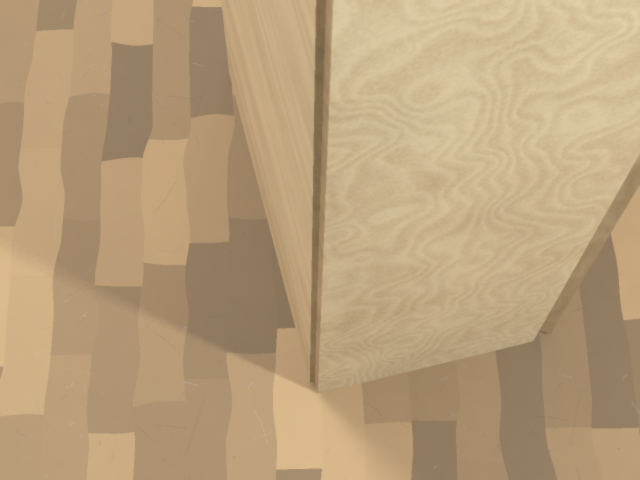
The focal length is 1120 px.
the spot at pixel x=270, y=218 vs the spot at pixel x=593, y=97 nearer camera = spot at pixel x=593, y=97
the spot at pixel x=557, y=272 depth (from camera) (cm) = 66.2
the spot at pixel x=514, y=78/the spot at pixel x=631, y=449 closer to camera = spot at pixel x=514, y=78
